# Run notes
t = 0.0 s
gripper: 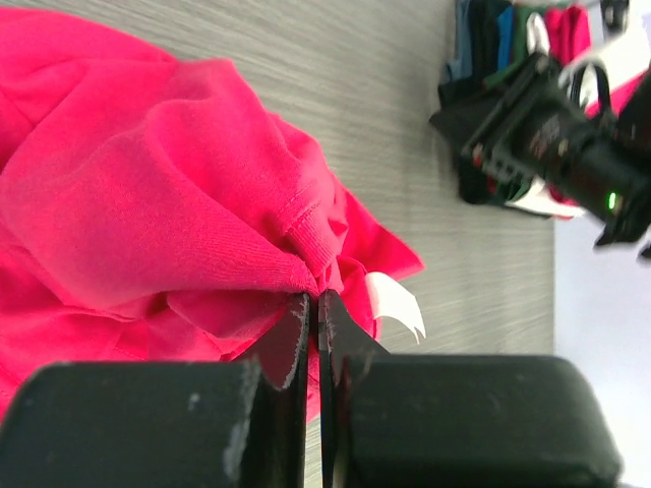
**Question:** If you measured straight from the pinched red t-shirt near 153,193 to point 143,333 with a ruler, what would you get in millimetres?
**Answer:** Approx. 104 mm

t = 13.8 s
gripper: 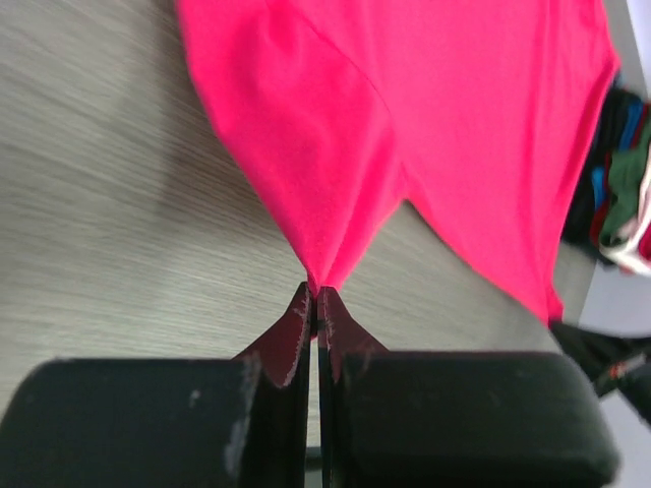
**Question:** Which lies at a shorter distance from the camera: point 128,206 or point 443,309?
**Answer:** Point 128,206

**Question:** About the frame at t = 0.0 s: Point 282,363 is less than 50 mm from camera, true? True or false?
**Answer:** False

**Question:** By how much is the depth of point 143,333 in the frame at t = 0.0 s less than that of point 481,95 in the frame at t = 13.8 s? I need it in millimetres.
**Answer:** 159 mm

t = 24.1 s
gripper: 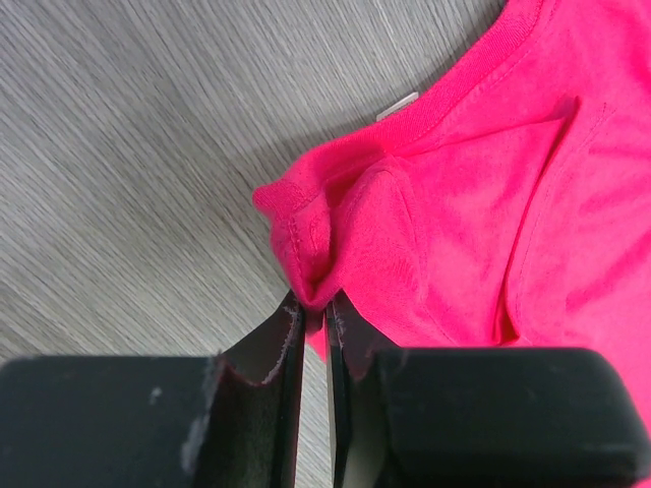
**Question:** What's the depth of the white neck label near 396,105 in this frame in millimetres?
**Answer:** Approx. 194 mm

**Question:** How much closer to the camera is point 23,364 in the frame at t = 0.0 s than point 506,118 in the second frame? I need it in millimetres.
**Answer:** 227 mm

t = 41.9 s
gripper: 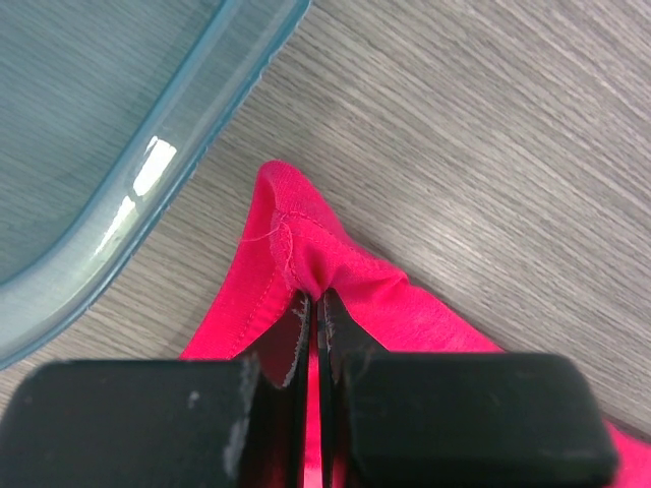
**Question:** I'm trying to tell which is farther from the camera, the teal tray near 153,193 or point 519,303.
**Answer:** Point 519,303

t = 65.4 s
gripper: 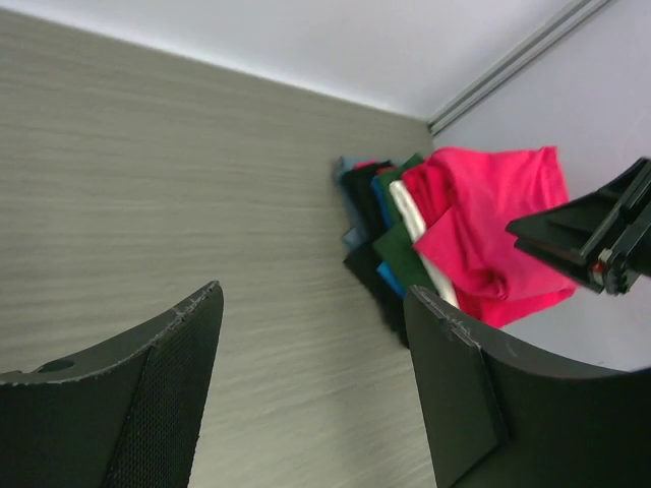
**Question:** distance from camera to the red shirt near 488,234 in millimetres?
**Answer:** Approx. 437 mm

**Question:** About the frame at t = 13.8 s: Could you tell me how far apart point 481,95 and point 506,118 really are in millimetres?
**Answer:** Approx. 56 mm

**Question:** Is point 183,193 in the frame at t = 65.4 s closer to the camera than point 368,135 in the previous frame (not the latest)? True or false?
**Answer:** False

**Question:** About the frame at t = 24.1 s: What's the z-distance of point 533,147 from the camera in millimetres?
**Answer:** Approx. 218 mm

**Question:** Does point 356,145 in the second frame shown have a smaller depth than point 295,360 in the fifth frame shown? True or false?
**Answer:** True

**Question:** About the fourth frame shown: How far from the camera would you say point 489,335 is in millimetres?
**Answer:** Approx. 178 mm

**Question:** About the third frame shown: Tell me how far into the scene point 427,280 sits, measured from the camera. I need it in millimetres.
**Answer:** Approx. 209 mm

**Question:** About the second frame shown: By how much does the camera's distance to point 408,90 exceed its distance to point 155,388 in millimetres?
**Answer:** Approx. 278 mm

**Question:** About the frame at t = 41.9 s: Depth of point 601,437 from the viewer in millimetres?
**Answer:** Approx. 30 mm

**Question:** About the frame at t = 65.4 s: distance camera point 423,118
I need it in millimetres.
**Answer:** Approx. 778 mm

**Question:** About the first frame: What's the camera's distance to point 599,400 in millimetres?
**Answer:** Approx. 706 mm

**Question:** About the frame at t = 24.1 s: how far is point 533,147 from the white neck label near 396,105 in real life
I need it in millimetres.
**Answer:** Approx. 84 mm

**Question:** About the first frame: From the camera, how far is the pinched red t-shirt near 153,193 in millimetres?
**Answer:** Approx. 150 mm

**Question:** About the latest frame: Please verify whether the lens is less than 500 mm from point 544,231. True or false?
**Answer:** True

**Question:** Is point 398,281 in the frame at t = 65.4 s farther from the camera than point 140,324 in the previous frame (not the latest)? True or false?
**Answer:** True

